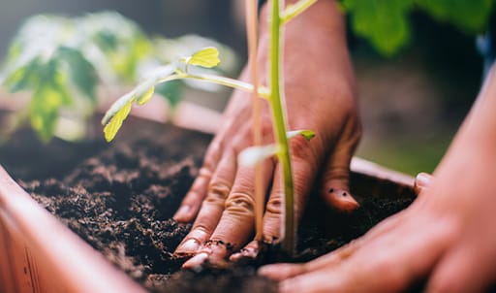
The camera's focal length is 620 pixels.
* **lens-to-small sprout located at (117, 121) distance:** 42.4 cm
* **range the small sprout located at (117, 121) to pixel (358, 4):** 19.5 cm
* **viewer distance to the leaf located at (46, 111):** 58.9 cm
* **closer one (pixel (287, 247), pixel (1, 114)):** Pixel (287, 247)
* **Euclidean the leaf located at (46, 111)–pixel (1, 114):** 22.3 cm
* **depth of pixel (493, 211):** 33.5 cm
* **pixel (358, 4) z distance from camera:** 45.9 cm
